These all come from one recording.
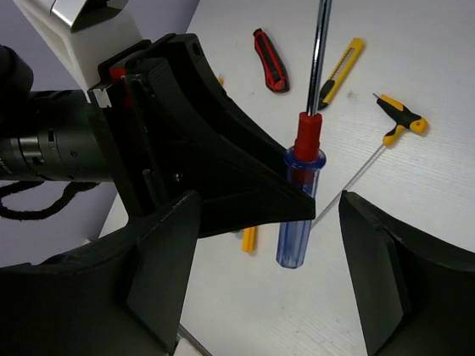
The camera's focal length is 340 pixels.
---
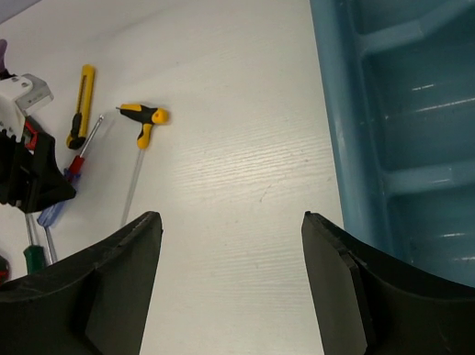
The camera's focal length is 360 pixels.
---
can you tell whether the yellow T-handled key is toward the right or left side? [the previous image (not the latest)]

right

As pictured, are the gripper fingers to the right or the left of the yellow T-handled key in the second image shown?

right

